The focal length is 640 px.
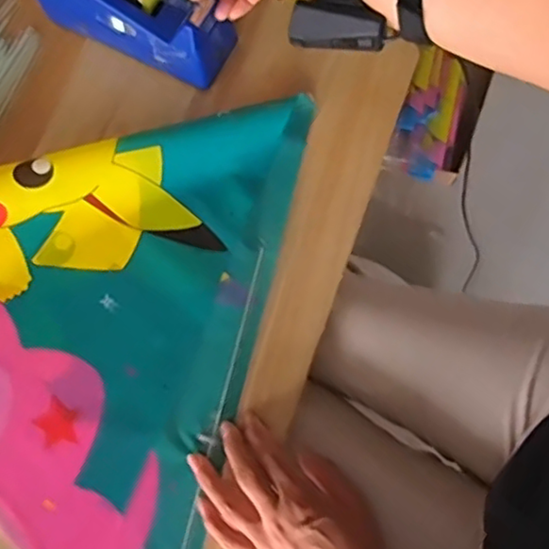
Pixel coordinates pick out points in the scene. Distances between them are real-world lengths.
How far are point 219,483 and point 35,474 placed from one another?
0.538 ft

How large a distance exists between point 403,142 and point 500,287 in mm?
312

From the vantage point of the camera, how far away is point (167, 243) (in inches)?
24.86

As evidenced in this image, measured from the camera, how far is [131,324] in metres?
0.620

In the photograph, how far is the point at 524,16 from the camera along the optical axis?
1.194ft

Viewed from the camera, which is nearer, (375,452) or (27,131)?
(375,452)

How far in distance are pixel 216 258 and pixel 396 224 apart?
0.558 metres

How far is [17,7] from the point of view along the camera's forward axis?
2.268 feet

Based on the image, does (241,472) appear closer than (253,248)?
Yes

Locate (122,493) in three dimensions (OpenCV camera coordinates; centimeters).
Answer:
(-13.1, 18.6, 59.1)

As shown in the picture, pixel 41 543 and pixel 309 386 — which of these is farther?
pixel 309 386

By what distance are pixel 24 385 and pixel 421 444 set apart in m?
0.375

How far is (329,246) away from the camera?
0.622 meters

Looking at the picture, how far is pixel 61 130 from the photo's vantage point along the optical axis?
0.666m

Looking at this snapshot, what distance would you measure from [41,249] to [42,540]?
0.255m

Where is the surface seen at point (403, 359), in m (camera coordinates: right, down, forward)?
(0.117, 0.075, 0.595)

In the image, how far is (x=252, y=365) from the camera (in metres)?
0.608

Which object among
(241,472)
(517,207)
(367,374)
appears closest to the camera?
(241,472)

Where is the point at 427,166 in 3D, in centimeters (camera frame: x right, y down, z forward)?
(25.9, -18.3, 106.6)

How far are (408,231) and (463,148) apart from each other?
0.560ft

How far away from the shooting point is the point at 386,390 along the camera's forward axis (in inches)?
24.09

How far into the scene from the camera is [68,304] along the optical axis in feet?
2.053

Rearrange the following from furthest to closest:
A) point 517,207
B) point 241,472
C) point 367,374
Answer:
point 517,207, point 367,374, point 241,472
